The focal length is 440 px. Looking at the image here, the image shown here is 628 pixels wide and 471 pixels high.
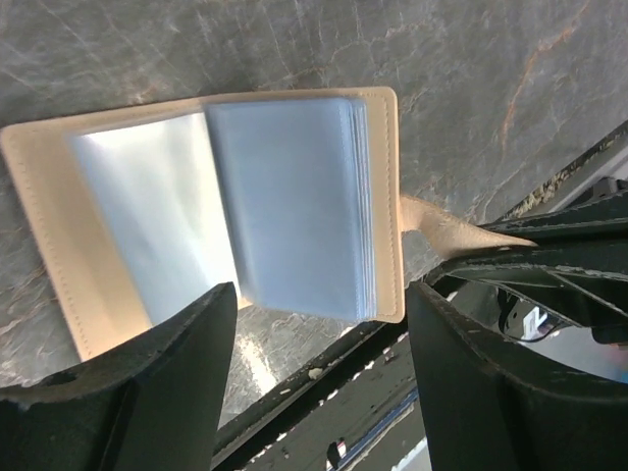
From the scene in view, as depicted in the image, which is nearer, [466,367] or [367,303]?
[466,367]

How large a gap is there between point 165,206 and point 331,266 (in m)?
0.072

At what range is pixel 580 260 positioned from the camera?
151 millimetres

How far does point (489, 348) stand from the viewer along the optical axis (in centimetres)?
8.8

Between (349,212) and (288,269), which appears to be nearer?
(349,212)

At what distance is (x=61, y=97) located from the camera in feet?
0.522

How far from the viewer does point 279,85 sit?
20.7cm

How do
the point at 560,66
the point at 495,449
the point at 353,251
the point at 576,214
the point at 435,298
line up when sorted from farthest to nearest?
the point at 560,66 > the point at 353,251 > the point at 576,214 > the point at 435,298 > the point at 495,449

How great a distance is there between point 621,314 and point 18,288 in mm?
239

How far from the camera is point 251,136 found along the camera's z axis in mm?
178

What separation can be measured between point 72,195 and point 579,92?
15.61 inches

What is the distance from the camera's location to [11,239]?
0.162 m

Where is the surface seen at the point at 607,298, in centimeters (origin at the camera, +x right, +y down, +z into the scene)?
(11.6, 2.5, 17.0)

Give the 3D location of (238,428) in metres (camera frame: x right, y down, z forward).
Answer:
(-0.044, 0.112, 0.255)

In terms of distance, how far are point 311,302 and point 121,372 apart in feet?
0.423

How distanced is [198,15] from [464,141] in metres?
0.193

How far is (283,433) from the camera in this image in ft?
0.887

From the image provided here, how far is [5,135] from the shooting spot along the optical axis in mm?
151

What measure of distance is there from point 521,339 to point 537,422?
41.3cm

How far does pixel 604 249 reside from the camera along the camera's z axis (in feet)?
0.487

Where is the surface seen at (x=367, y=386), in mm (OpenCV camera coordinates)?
(37, 106, 306)

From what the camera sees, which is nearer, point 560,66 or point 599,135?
point 560,66

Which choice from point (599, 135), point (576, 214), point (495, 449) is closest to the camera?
point (495, 449)
